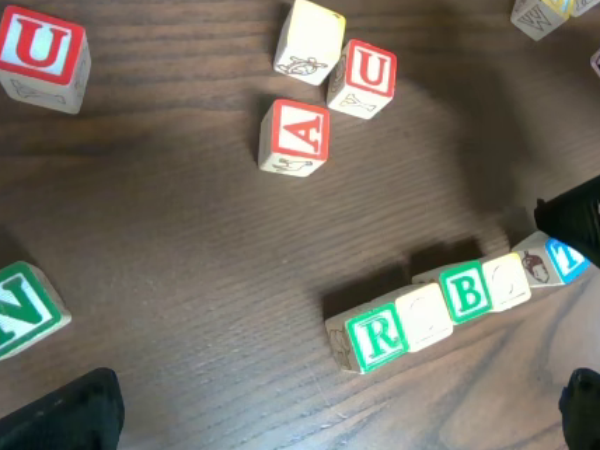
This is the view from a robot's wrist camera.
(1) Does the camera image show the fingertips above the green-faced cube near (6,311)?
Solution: No.
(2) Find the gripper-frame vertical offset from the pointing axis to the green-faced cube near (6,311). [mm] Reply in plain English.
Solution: The TCP, moving up or down in the gripper's frame to center on the green-faced cube near (6,311), needs to go 31 mm down.
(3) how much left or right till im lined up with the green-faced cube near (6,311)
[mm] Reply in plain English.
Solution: For the fingers to line up with the green-faced cube near (6,311), the hand should shift 127 mm left.
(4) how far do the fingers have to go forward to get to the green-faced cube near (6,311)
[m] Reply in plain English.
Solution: For the fingertips to be even with the green-faced cube near (6,311), the arm must advance 0.071 m.
